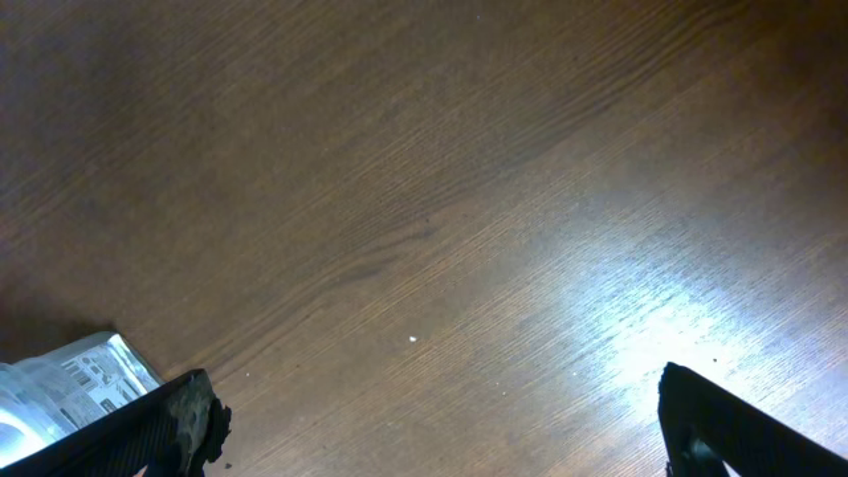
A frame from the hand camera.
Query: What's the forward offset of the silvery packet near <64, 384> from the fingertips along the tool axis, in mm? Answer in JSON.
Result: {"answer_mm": 122}
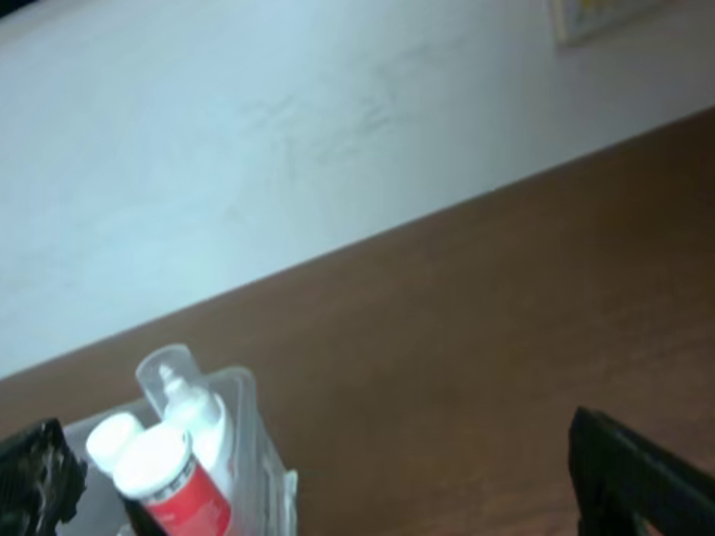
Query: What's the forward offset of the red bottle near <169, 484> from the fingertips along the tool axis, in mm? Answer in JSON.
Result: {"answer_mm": 67}
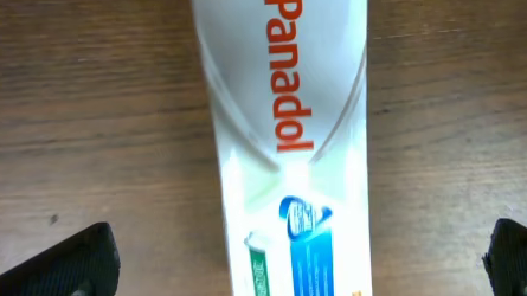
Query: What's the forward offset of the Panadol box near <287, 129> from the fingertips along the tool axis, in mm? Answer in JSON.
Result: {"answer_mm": 33}
